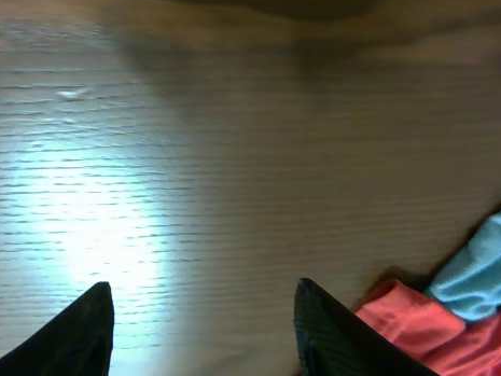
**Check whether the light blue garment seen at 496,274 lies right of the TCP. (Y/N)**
Y

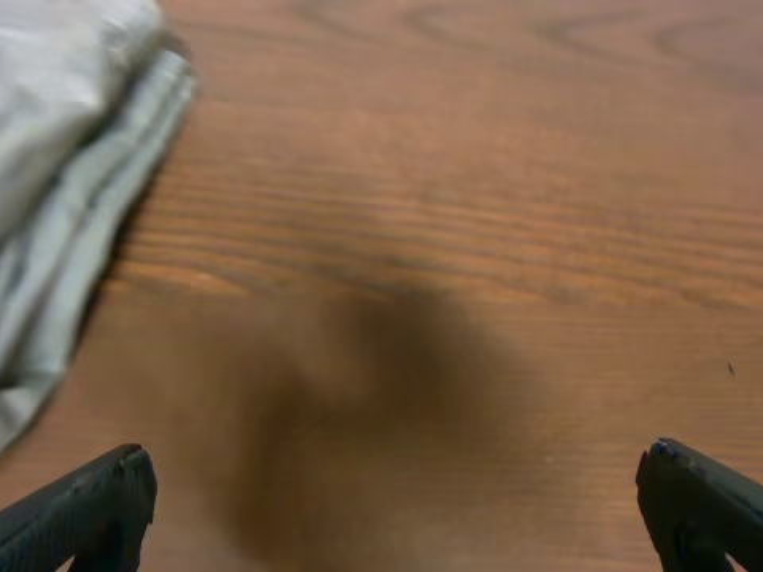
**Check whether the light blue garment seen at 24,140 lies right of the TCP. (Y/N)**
N

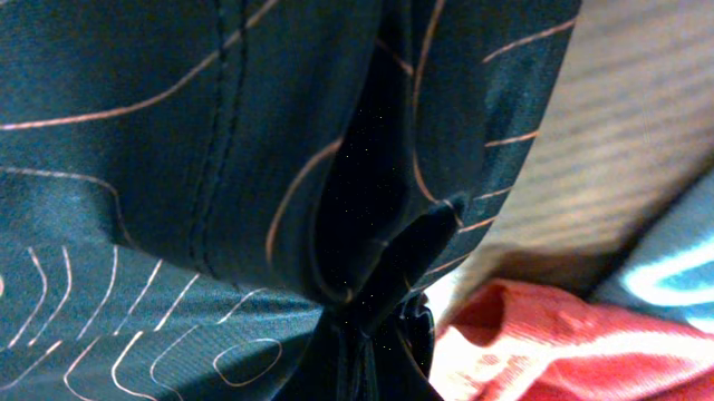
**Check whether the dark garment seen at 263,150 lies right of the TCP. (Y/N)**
N

